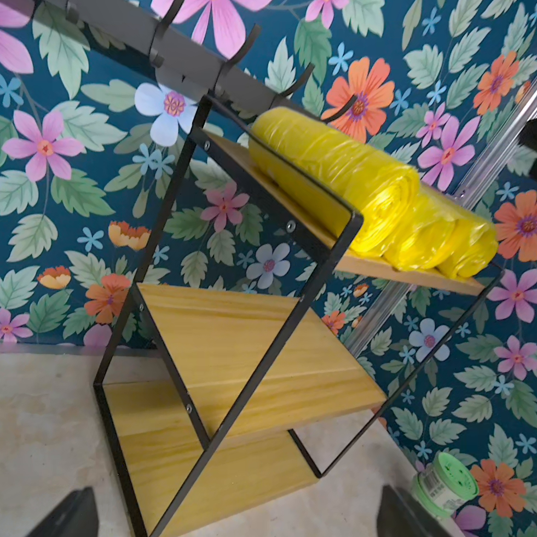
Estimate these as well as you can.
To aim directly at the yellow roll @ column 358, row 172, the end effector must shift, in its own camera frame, up.
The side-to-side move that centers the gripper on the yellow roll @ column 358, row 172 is 7.0cm to the right.
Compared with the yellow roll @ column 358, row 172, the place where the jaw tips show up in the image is lower.
